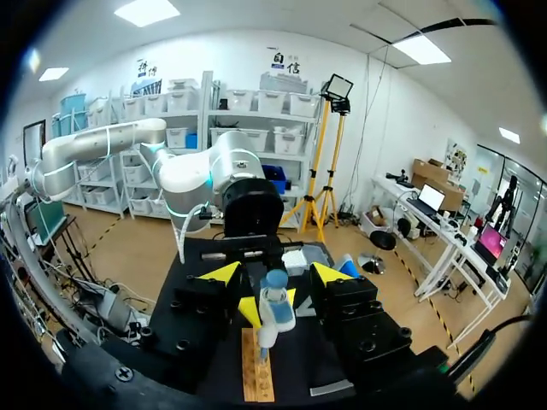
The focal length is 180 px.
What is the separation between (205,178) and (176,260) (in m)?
0.515

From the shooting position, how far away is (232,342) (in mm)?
382

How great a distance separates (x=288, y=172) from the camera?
246.0 centimetres

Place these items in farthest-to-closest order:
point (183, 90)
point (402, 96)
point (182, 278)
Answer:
point (402, 96) → point (183, 90) → point (182, 278)

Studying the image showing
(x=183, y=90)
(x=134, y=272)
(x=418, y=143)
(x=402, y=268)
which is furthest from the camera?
(x=418, y=143)

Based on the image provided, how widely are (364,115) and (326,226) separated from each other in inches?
67.48

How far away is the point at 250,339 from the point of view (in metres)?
0.389

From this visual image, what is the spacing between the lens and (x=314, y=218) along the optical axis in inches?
98.13

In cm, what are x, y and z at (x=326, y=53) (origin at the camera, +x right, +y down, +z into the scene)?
(66.5, -197.1, 176.1)

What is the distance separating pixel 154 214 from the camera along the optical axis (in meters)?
1.962

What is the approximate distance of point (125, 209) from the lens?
2.132 meters

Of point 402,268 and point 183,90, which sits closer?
point 183,90

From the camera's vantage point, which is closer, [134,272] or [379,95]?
[134,272]

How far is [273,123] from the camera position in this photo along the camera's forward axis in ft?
6.586

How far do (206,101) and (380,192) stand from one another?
9.203 ft

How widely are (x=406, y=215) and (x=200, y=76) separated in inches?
142.41

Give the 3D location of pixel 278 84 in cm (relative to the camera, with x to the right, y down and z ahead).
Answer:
(1.0, -143.5, 192.5)

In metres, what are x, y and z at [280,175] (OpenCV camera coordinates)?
(0.040, -0.294, 2.150)

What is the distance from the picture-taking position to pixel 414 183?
255.3 centimetres

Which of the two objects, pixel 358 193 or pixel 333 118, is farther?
pixel 358 193

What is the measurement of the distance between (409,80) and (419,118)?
0.691 metres

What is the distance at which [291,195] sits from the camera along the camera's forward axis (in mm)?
2031

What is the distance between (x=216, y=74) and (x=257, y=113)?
95.6cm
